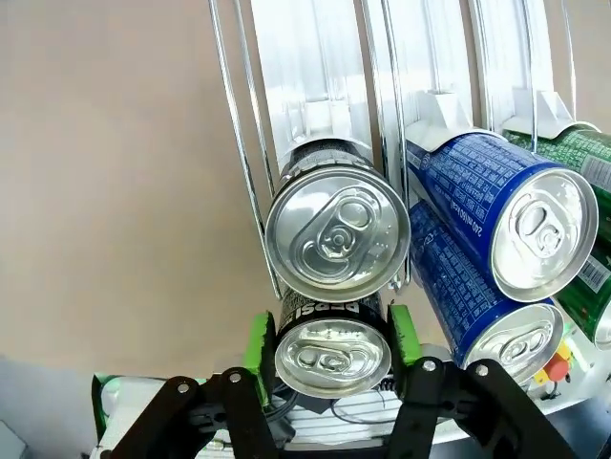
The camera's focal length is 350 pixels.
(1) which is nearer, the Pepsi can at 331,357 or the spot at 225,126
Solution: the Pepsi can at 331,357
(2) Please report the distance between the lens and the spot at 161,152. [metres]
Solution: approx. 0.232 m
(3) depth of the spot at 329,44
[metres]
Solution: approx. 0.194 m
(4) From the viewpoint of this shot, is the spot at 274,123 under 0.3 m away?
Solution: yes
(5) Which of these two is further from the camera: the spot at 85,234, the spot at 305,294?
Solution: the spot at 85,234
